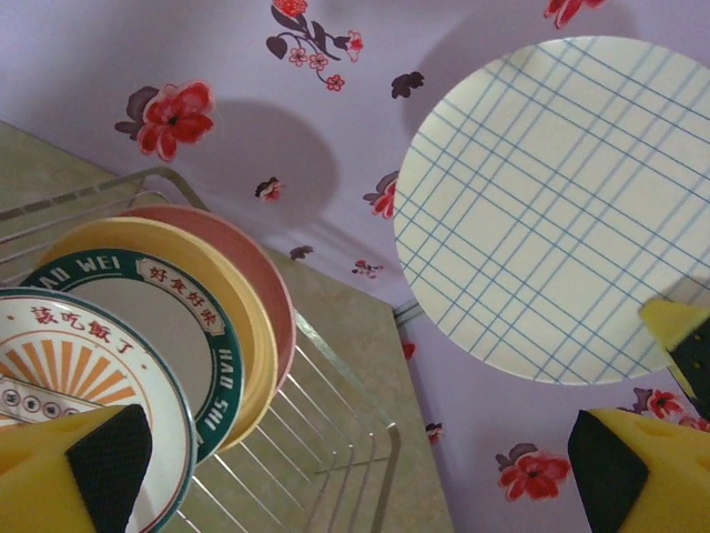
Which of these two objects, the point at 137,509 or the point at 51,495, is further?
the point at 137,509

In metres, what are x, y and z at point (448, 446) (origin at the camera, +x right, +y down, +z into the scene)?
(0.172, 0.331, 0.795)

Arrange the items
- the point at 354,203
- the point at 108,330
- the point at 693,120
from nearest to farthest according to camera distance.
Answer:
the point at 108,330 < the point at 693,120 < the point at 354,203

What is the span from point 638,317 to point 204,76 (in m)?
0.464

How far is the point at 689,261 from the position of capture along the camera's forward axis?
0.972 feet

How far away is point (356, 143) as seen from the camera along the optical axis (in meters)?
0.580

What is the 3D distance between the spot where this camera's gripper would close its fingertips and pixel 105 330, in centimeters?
21.2

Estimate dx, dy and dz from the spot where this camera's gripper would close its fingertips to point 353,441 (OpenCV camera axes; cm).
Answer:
(-0.3, 21.6, 51.5)

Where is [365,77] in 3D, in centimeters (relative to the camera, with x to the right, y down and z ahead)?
(1.2, -22.1, 50.8)

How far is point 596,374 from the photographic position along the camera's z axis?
1.014ft

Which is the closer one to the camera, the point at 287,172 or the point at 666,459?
the point at 666,459

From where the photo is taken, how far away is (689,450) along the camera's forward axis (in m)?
0.070

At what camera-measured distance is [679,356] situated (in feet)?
0.892

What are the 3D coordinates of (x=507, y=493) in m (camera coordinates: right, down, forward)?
(0.248, 0.370, 0.704)

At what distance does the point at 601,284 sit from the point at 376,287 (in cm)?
56.4

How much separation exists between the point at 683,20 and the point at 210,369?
673mm

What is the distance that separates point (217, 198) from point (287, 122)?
150 mm

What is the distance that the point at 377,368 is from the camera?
760 millimetres

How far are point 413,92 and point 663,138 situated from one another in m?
0.303

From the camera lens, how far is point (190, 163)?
1.796ft

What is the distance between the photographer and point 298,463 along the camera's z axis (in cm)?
51.8

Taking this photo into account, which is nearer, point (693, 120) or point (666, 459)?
point (666, 459)

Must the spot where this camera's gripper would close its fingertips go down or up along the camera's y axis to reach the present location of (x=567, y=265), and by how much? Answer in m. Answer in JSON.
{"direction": "up", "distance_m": 0.030}

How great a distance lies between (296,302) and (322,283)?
0.095 meters

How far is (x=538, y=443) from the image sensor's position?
0.701 meters

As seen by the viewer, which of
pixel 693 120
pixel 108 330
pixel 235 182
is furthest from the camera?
pixel 235 182

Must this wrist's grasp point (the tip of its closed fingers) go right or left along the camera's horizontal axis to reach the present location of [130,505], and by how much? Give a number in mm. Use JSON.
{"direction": "left", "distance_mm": 47}
